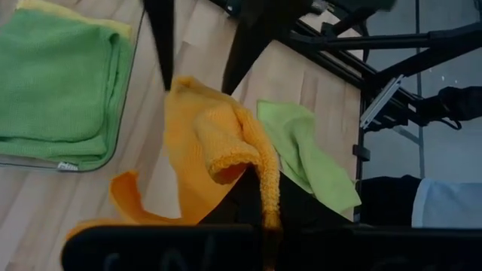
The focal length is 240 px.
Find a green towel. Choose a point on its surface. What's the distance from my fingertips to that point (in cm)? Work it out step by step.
Where the fingertips would meet: at (265, 180), depth: about 11.0 cm
Green towel: at (65, 56), depth: about 31.4 cm
Ahead = object depth - fingertip depth = 31.4 - 11.0 = 20.4 cm
Right of the fingertips: about -24.0 cm
Down from the fingertips: about -12.5 cm
Total distance = sqrt(ahead^2 + right^2 + down^2) = sqrt(20.4^2 + (-24.0)^2 + (-12.5)^2) = 33.9 cm
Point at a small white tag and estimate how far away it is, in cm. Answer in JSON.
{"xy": [64, 165], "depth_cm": 30.3}
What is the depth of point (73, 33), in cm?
30.8
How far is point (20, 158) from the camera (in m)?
0.30
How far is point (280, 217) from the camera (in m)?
0.07
